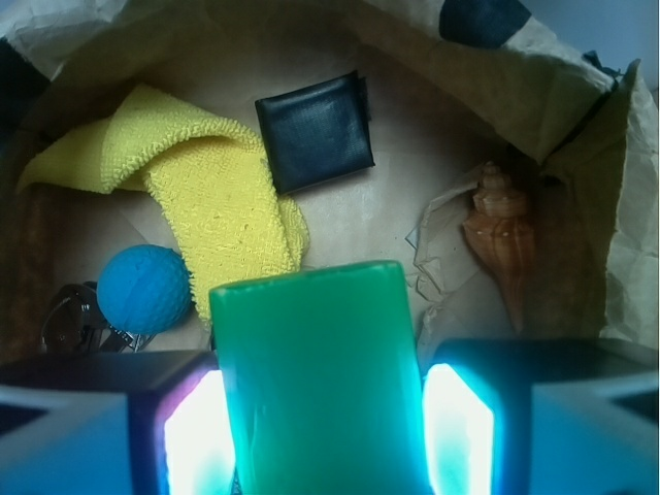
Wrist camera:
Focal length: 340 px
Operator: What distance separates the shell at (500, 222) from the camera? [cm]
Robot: 14.7 centimetres.
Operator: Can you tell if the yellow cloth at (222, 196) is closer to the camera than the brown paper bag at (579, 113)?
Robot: No.
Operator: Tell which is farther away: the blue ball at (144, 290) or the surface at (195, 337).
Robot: The surface at (195, 337).
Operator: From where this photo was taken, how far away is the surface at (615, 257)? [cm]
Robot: 6.9 centimetres.
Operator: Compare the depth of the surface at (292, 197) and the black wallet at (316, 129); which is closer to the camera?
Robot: The black wallet at (316, 129).
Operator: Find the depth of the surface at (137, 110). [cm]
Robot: 13.8 centimetres.
